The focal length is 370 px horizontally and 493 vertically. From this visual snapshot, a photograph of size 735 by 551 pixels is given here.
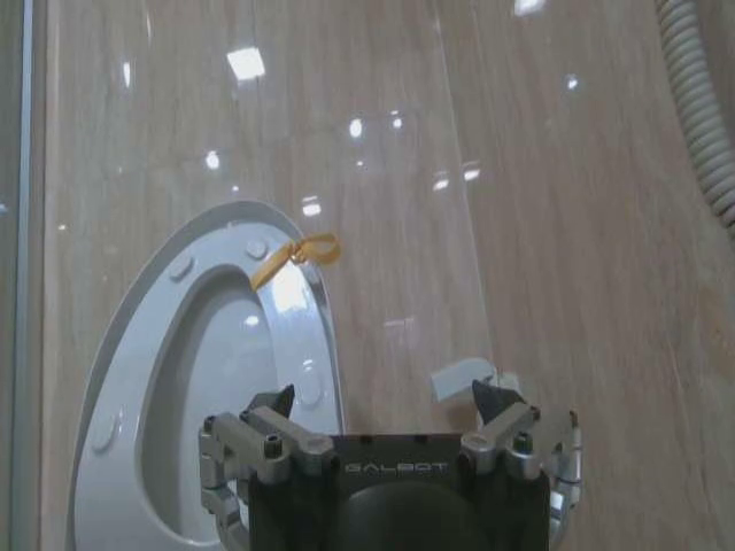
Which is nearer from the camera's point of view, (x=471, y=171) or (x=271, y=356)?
(x=271, y=356)

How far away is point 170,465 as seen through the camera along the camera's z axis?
0.557 meters

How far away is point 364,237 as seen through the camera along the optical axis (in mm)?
916

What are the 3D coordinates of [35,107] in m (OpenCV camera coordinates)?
(-0.884, -0.345, 0.972)

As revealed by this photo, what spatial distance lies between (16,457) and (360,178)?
885mm

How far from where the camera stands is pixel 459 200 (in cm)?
90.3

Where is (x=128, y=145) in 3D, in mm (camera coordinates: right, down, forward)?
(-642, -272, 976)

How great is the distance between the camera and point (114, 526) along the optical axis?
48.6 centimetres

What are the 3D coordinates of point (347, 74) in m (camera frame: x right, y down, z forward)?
(-0.062, -0.410, 0.976)

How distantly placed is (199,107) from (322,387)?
0.769m

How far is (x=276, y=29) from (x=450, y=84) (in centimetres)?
48.3

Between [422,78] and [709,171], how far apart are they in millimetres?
834

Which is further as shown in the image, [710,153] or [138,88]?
[138,88]

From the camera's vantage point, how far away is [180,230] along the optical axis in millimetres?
678

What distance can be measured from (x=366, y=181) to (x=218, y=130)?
0.406m

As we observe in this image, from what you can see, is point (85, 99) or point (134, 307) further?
point (85, 99)

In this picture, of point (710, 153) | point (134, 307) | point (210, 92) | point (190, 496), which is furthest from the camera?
point (210, 92)

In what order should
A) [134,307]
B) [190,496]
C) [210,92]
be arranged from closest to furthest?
1. [190,496]
2. [134,307]
3. [210,92]

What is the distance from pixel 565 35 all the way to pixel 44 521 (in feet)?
3.684

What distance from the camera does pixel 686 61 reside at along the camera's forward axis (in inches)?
8.36

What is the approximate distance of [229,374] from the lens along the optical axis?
597mm

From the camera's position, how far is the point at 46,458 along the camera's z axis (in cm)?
81.0

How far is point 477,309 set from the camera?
868 millimetres
